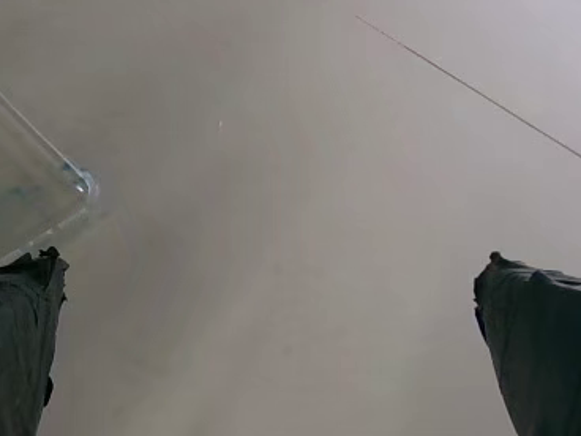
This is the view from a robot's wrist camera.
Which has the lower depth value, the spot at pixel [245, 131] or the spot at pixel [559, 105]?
The spot at pixel [245, 131]
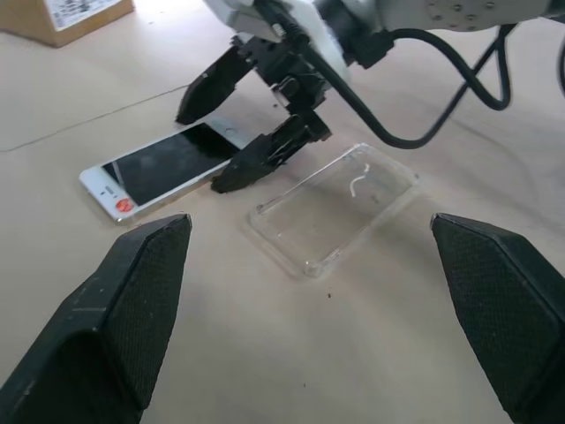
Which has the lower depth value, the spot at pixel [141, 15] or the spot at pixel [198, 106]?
The spot at pixel [198, 106]
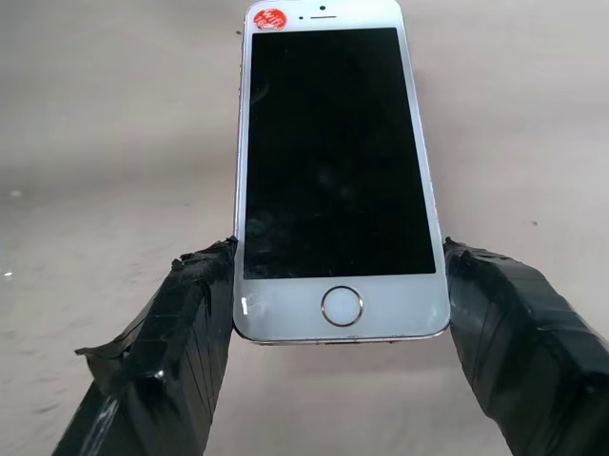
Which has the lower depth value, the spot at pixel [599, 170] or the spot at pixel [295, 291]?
The spot at pixel [295, 291]
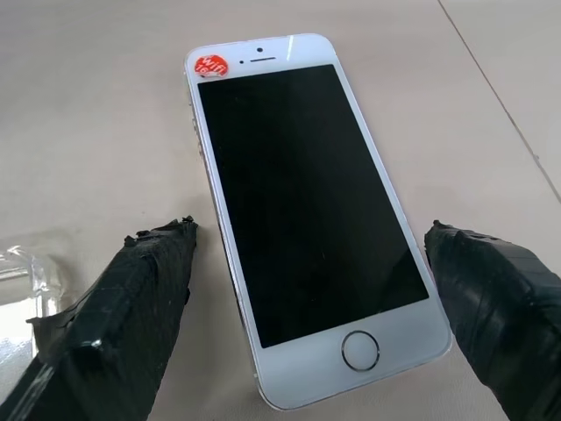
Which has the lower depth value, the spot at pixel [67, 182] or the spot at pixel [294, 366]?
The spot at pixel [294, 366]
